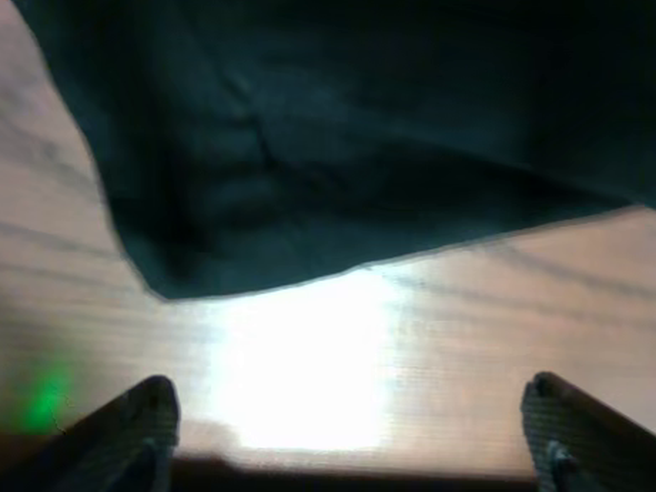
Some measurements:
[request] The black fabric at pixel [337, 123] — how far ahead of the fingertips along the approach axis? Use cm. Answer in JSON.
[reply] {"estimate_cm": 5.2}
